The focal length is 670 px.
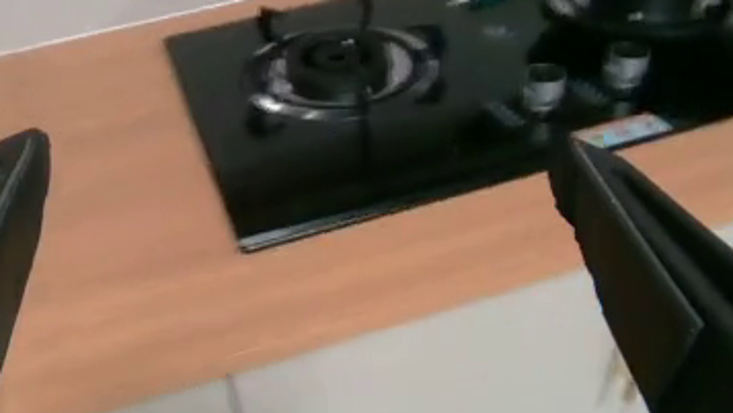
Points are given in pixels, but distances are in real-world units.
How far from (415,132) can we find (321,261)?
0.186 m

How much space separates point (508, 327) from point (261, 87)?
0.340 meters

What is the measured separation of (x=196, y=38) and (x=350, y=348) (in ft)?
1.582

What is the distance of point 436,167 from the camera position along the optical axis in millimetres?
604

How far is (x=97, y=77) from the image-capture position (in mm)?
748

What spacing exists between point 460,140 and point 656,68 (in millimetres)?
217

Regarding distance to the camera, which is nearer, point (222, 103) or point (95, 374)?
point (95, 374)

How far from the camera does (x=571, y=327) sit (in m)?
0.625

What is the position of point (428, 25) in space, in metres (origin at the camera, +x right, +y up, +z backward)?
(0.070, 0.212, -0.794)

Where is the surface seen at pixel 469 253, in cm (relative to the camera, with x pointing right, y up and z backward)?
(7.5, -3.5, -52.6)

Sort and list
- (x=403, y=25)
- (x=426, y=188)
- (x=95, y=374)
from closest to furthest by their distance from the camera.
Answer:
(x=95, y=374)
(x=426, y=188)
(x=403, y=25)

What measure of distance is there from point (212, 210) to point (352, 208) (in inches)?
4.68

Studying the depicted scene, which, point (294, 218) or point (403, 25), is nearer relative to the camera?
point (294, 218)

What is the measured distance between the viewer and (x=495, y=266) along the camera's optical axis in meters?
0.515

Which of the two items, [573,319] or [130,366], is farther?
[573,319]

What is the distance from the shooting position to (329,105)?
670 millimetres

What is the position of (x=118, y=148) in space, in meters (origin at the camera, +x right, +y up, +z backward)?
(-0.246, 0.056, -0.632)

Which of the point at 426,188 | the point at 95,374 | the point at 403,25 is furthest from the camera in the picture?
the point at 403,25

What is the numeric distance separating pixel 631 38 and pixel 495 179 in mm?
253

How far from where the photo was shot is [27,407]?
16.36 inches

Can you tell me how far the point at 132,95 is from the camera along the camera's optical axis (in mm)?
712

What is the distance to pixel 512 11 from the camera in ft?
2.680

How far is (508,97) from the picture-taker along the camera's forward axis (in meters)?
0.687
